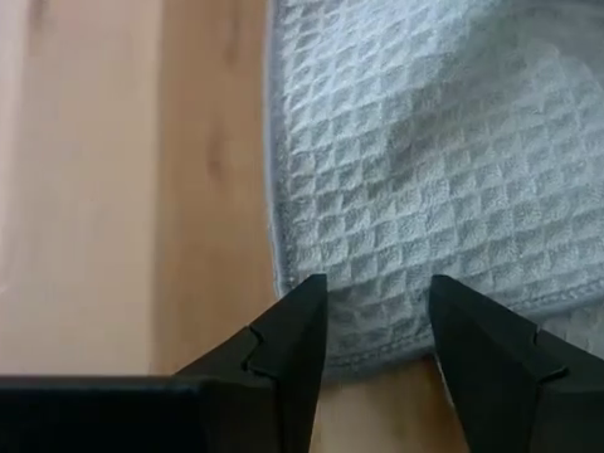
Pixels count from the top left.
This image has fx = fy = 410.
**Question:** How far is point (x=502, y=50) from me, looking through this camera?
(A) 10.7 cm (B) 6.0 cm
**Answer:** A

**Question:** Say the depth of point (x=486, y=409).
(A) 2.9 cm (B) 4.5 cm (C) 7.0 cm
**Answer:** C

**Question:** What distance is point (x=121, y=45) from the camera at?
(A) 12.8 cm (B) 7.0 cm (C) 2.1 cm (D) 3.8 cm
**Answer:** A

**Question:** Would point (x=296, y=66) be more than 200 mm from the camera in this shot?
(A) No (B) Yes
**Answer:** A

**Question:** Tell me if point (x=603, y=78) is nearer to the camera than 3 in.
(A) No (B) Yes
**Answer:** A

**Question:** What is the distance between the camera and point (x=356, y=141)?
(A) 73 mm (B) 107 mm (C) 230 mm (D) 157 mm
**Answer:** B

